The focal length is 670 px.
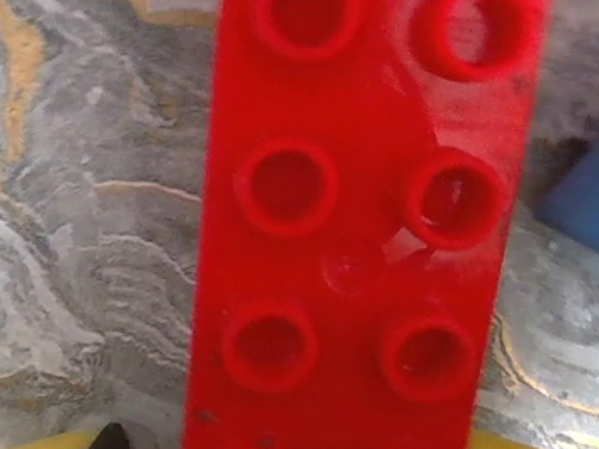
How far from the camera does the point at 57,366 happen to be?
88 millimetres

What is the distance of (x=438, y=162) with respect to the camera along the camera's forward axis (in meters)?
0.063

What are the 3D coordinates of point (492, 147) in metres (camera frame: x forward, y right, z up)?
(0.065, 0.018, 0.007)

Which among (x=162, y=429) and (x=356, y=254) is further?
(x=162, y=429)

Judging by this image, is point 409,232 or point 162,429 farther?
point 162,429

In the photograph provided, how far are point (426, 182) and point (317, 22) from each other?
1.8 cm

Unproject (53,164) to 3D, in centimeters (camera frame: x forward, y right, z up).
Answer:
(8.1, -3.1, 0.8)

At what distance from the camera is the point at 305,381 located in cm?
6.9

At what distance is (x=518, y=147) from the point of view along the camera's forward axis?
0.214 ft

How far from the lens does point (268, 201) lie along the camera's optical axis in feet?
0.212

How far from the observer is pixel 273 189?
64 millimetres

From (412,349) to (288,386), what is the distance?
0.014 meters

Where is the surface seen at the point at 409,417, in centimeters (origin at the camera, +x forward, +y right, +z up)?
(7.1, 1.1, -2.0)

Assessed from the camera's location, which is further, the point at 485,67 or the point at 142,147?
the point at 142,147

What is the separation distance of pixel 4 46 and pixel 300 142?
41 mm

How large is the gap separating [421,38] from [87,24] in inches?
1.60

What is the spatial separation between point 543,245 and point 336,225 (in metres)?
0.039

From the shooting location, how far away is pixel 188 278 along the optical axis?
8.7cm

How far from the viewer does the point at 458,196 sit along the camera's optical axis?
66 millimetres

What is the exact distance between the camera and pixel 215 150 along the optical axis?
0.063 metres
